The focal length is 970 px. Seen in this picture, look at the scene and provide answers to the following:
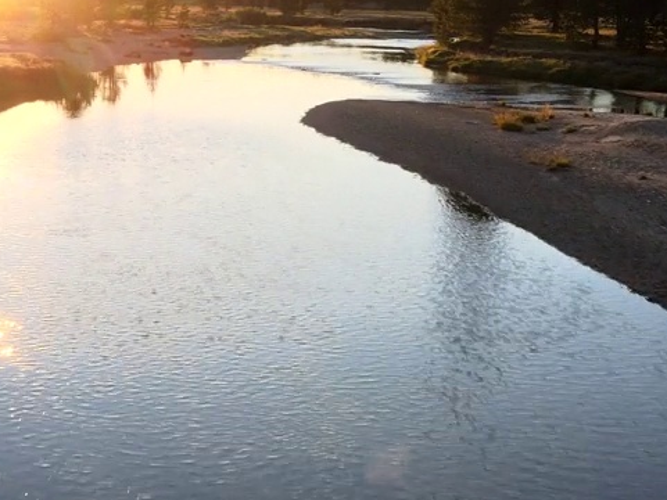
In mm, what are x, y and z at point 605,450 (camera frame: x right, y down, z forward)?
(5438, 4078, 20601)

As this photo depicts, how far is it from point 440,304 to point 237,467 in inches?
495

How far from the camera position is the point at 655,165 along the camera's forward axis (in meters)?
49.0

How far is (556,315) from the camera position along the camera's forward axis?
1157 inches

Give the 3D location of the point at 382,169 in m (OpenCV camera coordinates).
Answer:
(2.42, -4.26, 51.82)

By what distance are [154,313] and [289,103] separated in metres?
52.1

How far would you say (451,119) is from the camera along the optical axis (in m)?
65.1

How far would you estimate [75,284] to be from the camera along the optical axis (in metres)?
29.9

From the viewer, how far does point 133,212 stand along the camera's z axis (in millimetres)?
39836

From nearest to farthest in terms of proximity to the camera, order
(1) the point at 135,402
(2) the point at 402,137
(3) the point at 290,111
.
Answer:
(1) the point at 135,402 → (2) the point at 402,137 → (3) the point at 290,111

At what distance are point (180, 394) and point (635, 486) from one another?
9.70 m

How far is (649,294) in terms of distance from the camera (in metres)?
31.5

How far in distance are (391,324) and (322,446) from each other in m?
8.68

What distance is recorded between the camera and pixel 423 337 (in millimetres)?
27247

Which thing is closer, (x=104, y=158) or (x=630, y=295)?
(x=630, y=295)

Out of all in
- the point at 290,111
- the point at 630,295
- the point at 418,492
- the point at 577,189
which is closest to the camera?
the point at 418,492

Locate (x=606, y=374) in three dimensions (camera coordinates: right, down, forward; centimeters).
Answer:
(662, 306, 2492)

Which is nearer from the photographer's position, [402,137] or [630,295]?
[630,295]

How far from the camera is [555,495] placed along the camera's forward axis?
18618 mm

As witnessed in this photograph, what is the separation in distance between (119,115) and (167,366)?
49742 mm

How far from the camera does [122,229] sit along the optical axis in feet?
121

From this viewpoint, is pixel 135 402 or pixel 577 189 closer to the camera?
pixel 135 402

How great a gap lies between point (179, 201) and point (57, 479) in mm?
25243
